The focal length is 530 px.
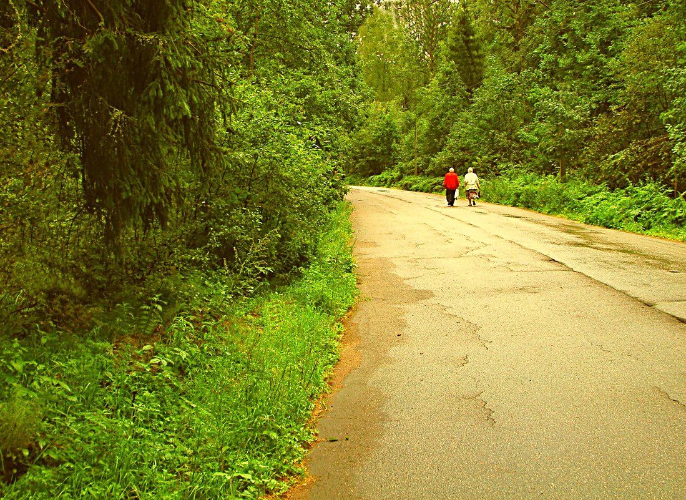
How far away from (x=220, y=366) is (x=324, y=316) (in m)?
2.48

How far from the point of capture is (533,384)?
5.24 m

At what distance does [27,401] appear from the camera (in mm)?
3607

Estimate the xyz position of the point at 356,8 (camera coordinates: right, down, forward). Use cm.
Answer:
(89, -1637, 3609)

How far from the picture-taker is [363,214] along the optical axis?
71.4 feet

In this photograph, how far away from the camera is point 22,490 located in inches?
120

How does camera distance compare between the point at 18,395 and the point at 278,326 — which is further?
the point at 278,326

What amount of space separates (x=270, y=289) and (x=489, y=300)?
11.3 ft

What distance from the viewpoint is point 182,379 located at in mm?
4906

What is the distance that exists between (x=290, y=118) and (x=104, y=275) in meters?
5.93

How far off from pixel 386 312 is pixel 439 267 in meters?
3.25

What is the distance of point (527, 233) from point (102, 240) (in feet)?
39.1

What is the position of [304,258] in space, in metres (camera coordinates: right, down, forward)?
(-0.72, 0.16, 9.98)

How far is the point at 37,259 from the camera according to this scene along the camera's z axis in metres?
5.29

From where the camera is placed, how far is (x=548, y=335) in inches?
261

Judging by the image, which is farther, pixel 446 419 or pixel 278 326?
pixel 278 326

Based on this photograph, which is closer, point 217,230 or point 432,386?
point 432,386

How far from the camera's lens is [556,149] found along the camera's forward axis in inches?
912

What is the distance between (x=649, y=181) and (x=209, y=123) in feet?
53.3

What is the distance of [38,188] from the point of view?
5.09m

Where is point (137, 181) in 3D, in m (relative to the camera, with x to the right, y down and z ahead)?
(-1.96, -0.66, 5.08)

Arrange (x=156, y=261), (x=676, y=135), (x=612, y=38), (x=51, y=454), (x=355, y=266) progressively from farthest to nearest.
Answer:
(x=612, y=38) → (x=676, y=135) → (x=355, y=266) → (x=156, y=261) → (x=51, y=454)

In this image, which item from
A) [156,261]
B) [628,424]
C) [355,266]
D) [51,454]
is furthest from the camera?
[355,266]
